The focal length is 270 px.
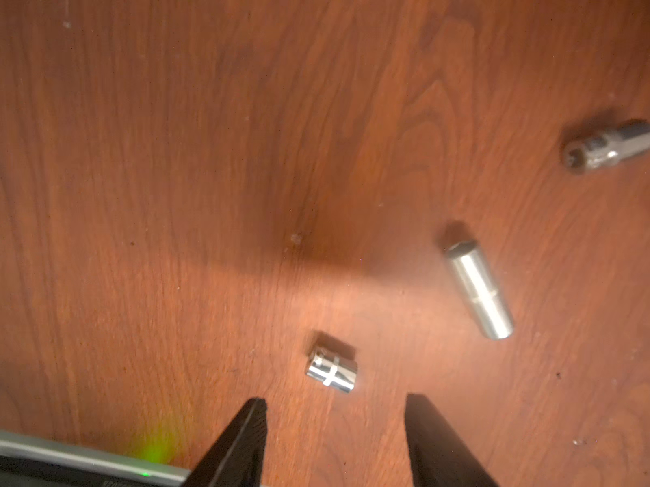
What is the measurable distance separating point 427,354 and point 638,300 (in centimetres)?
11.5

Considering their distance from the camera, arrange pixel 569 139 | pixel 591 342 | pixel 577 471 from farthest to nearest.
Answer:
pixel 577 471, pixel 591 342, pixel 569 139

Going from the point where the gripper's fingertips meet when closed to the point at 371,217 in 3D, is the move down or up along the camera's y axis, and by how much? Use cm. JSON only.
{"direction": "up", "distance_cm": 6.4}

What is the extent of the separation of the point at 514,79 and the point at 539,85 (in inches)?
0.46

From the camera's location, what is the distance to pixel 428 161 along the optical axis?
0.427 ft

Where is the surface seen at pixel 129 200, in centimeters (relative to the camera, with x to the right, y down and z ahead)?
(-10.1, -2.1, 14.8)

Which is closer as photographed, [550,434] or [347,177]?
[347,177]

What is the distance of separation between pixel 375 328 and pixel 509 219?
8.9cm

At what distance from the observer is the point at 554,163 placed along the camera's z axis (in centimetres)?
12.5

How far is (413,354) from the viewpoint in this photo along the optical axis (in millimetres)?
158

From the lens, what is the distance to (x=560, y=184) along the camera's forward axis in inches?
5.00

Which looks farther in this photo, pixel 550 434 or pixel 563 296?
pixel 550 434

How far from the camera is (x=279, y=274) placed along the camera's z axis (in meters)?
0.15

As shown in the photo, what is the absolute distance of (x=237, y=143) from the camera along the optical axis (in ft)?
0.44

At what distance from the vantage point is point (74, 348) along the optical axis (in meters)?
0.18

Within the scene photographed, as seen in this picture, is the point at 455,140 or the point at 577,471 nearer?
the point at 455,140

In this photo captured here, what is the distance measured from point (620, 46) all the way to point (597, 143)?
0.137 feet

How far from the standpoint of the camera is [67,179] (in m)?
0.15

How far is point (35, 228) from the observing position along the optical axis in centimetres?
15.8

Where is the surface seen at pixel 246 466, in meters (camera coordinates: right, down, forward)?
(-0.021, 0.056, 0.074)

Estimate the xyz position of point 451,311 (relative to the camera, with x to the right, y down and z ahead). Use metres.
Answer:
(0.071, 0.036, 0.149)

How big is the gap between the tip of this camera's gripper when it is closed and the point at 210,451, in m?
0.04

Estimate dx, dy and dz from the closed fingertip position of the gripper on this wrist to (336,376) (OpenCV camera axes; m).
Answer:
(0.001, 0.016, 0.054)

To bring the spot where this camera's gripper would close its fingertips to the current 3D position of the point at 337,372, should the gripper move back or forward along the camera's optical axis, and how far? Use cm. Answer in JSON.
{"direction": "forward", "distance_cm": 5.4}

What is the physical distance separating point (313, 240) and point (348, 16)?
9.5 centimetres

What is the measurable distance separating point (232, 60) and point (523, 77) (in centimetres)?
13.0

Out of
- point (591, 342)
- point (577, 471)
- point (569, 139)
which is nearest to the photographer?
point (569, 139)
